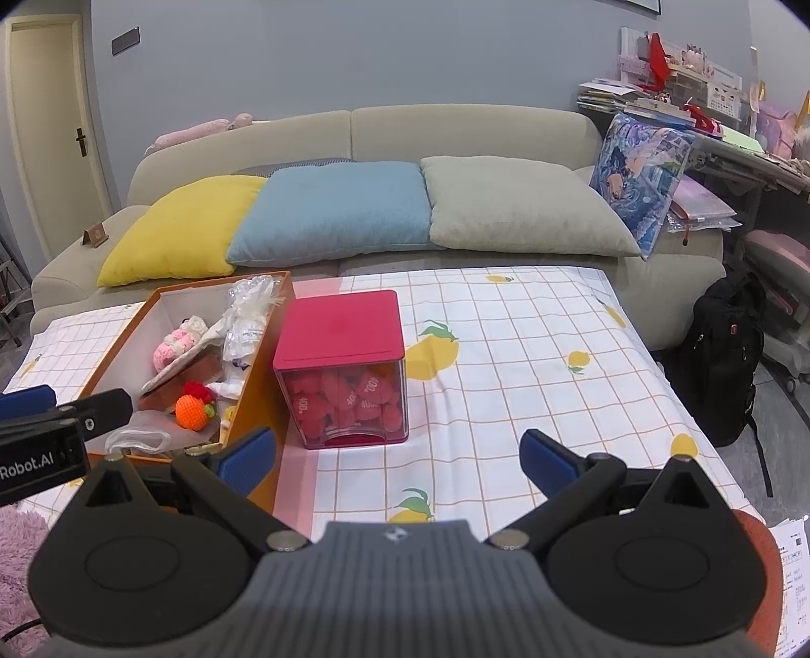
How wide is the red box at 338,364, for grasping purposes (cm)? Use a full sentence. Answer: The span of the red box at 338,364 from edge to edge is 11.6cm.
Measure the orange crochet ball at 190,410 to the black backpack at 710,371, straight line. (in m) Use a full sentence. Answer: The real-world distance between the orange crochet ball at 190,410 and the black backpack at 710,371 is approximately 0.993m.
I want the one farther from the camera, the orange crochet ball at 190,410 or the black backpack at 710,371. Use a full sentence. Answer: In this photo, of the orange crochet ball at 190,410 and the black backpack at 710,371, the more distant one is the black backpack.
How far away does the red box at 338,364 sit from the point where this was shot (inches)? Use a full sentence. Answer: The distance between the lens and the red box at 338,364 is 12.7in.
